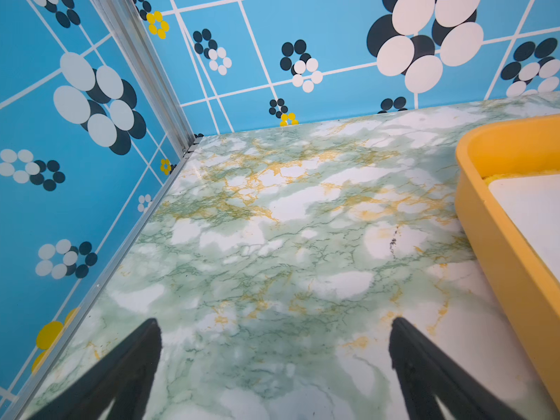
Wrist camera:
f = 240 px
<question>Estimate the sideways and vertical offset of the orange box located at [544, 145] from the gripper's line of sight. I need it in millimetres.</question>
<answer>right: 252 mm; up: 30 mm</answer>
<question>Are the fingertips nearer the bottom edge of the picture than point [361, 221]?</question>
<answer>yes</answer>
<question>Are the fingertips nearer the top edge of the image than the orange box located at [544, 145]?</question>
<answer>no</answer>
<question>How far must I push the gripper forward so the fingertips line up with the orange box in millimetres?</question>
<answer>approx. 150 mm</answer>
